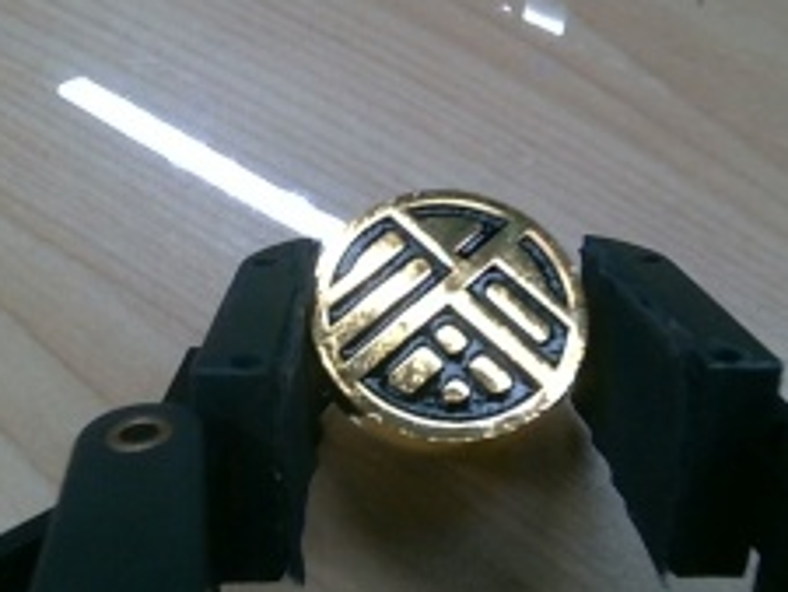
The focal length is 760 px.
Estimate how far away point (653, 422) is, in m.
0.075
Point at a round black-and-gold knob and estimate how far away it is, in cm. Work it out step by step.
Position in the image: (450, 317)
Opposite edges: (450, 194), (450, 439)
Size in the image = 439 - 194 = 245 px
Real size ≈ 2.9 cm
Distance from the camera = focal length × real size / size in the image = 760 × 2.9 / 245 = 9.0 cm
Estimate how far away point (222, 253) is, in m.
0.124
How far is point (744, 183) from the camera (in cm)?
13.5
